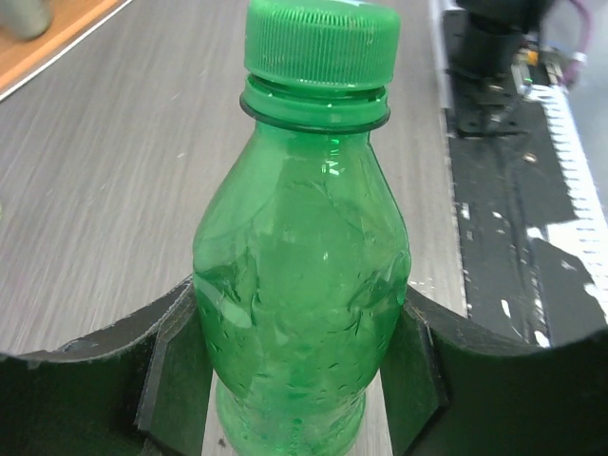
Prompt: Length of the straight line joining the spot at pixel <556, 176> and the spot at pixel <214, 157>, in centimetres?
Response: The distance is about 34.9 cm.

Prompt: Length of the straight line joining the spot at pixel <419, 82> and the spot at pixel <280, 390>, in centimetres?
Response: The distance is about 42.0 cm.

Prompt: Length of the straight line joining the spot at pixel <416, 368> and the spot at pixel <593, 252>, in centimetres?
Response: The distance is about 32.2 cm.

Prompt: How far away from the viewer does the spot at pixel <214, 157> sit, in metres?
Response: Looks like 0.412 m.

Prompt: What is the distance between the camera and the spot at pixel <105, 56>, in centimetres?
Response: Depth: 51.2 cm.

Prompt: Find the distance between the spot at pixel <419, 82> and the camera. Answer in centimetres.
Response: Depth: 43.3 cm.

